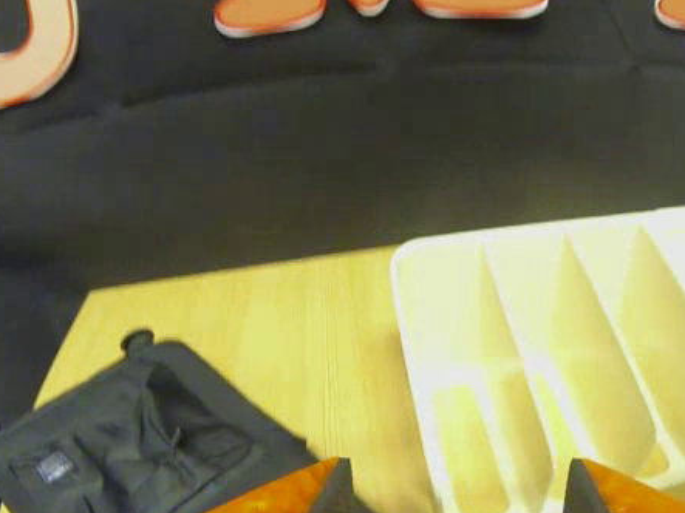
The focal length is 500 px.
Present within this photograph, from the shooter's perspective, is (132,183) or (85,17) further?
(132,183)

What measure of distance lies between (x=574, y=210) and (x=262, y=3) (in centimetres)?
57.4

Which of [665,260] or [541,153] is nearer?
[665,260]

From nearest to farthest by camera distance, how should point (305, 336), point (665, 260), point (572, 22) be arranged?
point (665, 260)
point (572, 22)
point (305, 336)

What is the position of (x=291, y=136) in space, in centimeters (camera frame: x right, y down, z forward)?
(-7.0, -17.6, 62.6)

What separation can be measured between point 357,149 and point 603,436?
19.40 inches

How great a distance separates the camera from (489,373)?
0.532 m

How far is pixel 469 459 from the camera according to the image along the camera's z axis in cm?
44.4

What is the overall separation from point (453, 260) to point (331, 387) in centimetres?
23.2

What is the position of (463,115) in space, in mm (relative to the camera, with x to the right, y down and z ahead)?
(150, -211, 605)

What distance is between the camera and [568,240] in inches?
17.33

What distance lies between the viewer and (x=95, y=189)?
67.0 centimetres

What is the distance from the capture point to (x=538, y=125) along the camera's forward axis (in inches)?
24.18

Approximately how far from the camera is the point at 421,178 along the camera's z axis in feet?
2.234

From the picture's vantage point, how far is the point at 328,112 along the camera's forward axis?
1.969ft

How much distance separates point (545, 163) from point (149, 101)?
21.77 inches

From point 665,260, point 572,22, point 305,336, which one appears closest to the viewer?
point 665,260

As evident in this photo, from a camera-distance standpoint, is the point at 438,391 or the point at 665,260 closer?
the point at 665,260

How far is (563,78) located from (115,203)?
2.166ft

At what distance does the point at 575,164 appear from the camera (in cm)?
65.5

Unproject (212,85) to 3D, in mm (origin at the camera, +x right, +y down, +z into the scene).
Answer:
(-168, -236, 566)

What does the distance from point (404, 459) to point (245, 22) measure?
22.43 inches

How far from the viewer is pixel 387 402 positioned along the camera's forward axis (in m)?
0.533
